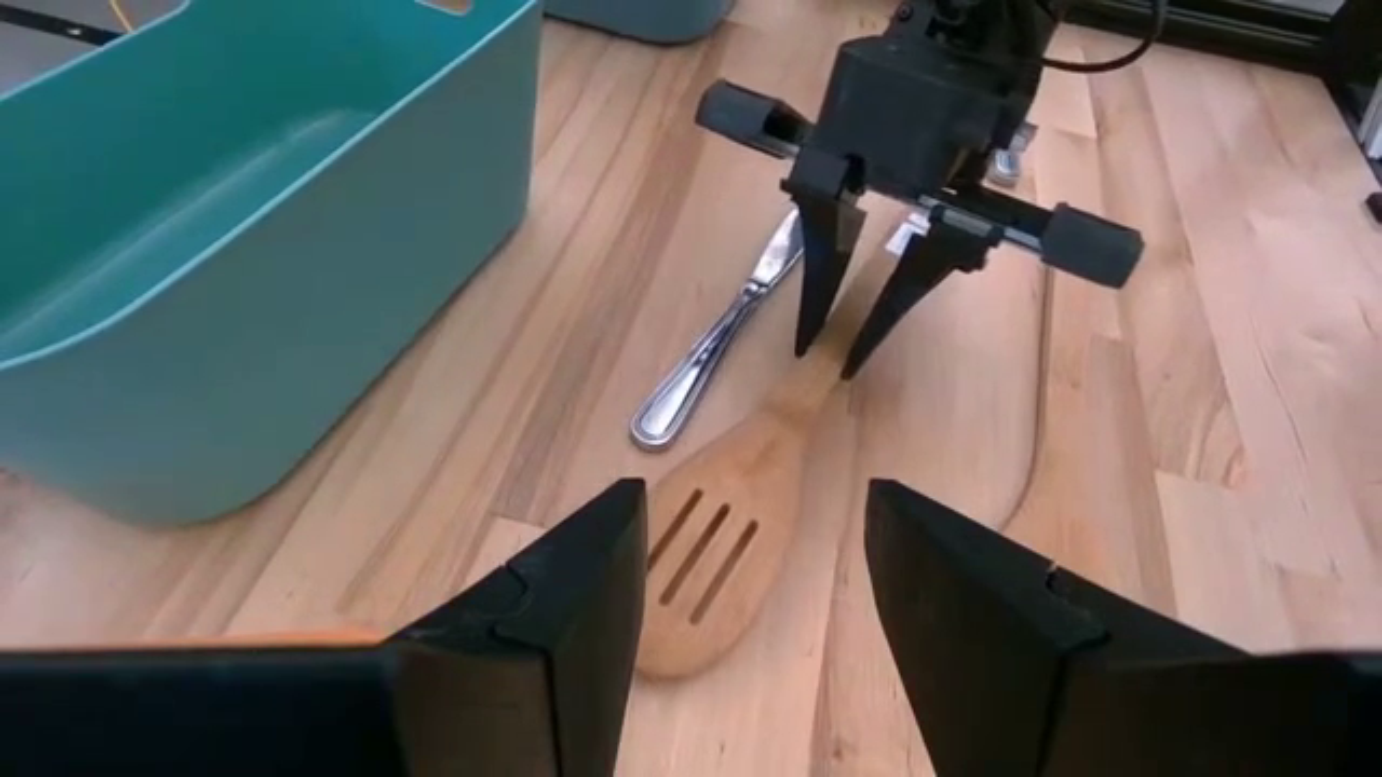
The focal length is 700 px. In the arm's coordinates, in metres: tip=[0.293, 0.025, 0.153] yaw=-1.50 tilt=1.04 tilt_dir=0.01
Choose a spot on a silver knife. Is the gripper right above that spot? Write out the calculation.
Silver knife: at (659, 419)
Going straight down, the gripper lands at: (683, 750)
Error right in the picture ≈ -0.013 m
Error up in the picture ≈ 0.126 m
Picture right, in the arm's axes = (cos(yaw), sin(yaw)) = (cos(-1.50), sin(-1.50)) = (0.071, -0.997)
Picture up, in the arm's axes = (-sin(yaw), cos(yaw)) = (0.997, 0.071)
Move = error right × picture right + error up × picture up = -0.013 × (0.071, -0.997) + 0.126 × (0.997, 0.071) = (0.125, 0.022) m
Goal = tip + move = (0.293, 0.025) + (0.125, 0.022) = (0.418, 0.047) m
Length of the move = √(0.125² + 0.022²) = 0.127 m
Lined up (within 0.02 m)? 0.127 ≥ 0.02, so no
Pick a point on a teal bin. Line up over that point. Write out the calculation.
Teal bin: at (266, 165)
Going straight down, the gripper lands at: (683, 750)
Error right in the picture ≈ -0.226 m
Error up in the picture ≈ 0.271 m
Picture right, in the arm's axes = (cos(yaw), sin(yaw)) = (cos(-1.50), sin(-1.50)) = (0.071, -0.997)
Picture up, in the arm's axes = (-sin(yaw), cos(yaw)) = (0.997, 0.071)
Move = error right × picture right + error up × picture up = -0.226 × (0.071, -0.997) + 0.271 × (0.997, 0.071) = (0.254, 0.245) m
Goal = tip + move = (0.293, 0.025) + (0.254, 0.245) = (0.547, 0.270) m
Length of the move = √(0.254² + 0.245²) = 0.353 m
Already lined up (within 0.02 m)? 0.353 ≥ 0.02, so no
